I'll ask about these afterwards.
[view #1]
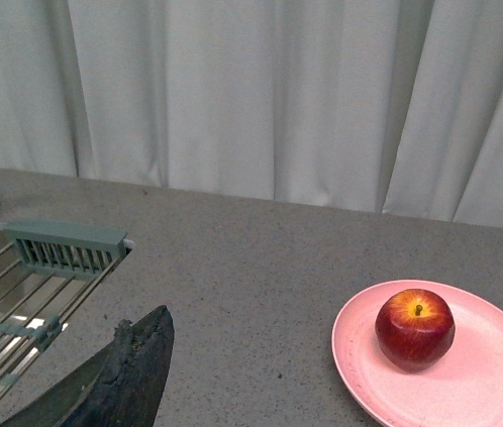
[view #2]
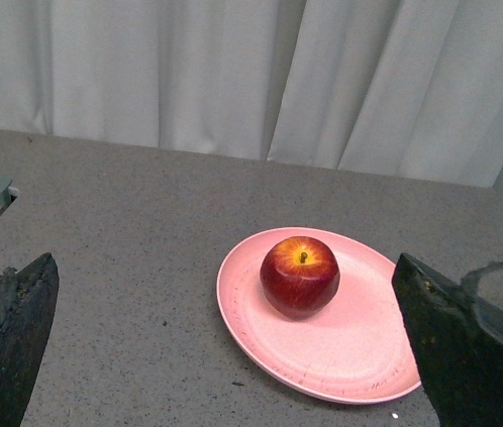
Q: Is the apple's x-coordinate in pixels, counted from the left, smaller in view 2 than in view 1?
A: yes
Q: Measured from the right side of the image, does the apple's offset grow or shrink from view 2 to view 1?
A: shrink
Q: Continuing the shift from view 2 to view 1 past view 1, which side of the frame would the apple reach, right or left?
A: right
